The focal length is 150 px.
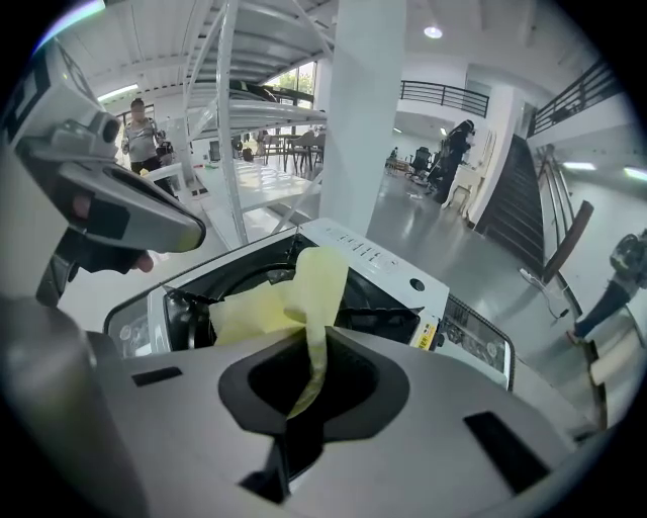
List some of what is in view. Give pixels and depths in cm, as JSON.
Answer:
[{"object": "stove", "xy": [389, 263], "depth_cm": 21.2}, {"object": "cloth", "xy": [302, 294], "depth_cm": 10.9}]

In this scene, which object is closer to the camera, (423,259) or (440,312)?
(440,312)

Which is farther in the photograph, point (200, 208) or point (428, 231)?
point (200, 208)

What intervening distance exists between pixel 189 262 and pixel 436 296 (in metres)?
1.643

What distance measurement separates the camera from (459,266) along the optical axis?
3.772 feet

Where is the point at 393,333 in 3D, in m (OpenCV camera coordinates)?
(0.073, 0.081, 0.135)

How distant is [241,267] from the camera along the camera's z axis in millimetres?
183

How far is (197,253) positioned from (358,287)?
1598 mm

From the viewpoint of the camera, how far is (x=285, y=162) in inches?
126.04

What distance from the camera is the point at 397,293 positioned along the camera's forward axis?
0.172 meters

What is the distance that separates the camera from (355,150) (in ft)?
1.892

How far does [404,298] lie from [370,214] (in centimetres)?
78.9

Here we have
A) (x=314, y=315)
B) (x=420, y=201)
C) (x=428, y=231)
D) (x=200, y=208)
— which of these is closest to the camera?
(x=314, y=315)

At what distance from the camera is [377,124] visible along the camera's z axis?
535mm

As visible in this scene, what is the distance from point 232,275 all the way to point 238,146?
544.2cm

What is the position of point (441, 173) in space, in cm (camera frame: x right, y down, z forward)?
(210.2, -139.0, 208.8)

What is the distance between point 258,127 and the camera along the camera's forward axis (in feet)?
3.570

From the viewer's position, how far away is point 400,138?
3.522m
